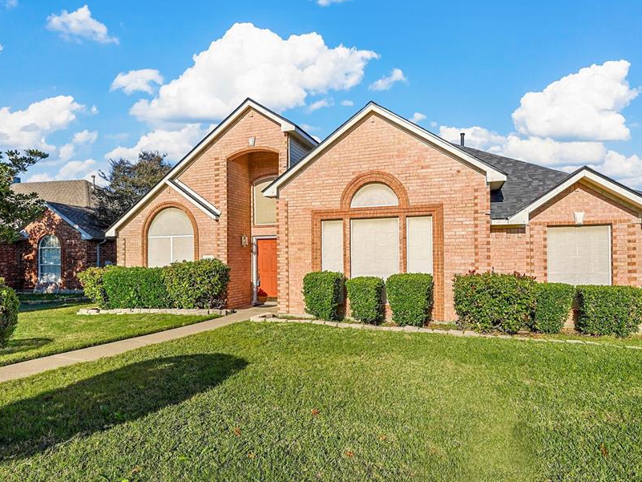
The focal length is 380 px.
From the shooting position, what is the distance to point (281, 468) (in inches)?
131

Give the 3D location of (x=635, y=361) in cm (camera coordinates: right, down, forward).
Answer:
(556, 212, 639)

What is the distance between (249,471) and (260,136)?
12.4 meters

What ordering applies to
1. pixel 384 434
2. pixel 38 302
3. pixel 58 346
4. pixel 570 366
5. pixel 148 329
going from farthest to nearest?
pixel 38 302, pixel 148 329, pixel 58 346, pixel 570 366, pixel 384 434

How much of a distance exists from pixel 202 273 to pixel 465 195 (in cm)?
841

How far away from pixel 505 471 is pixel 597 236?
845 centimetres

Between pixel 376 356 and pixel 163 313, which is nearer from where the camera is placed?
pixel 376 356

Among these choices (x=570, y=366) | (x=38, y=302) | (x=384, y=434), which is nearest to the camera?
(x=384, y=434)

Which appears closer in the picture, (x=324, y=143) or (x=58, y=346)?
(x=58, y=346)

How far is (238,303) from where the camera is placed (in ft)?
46.2

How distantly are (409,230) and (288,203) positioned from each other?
381 centimetres

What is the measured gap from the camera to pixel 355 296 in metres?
10.1

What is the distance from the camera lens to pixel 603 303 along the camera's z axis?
27.6 ft

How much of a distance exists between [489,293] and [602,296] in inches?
99.7

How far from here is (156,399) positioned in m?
4.95

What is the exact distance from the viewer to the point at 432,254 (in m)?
10.1

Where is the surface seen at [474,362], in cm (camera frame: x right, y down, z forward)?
(272, 215, 652)

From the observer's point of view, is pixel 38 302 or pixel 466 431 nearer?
pixel 466 431

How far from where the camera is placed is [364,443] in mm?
3756

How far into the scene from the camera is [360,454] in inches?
140

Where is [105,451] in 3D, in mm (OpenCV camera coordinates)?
(-2054, 2014, 3657)

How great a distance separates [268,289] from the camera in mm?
15429

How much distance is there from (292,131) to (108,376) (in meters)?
10.1
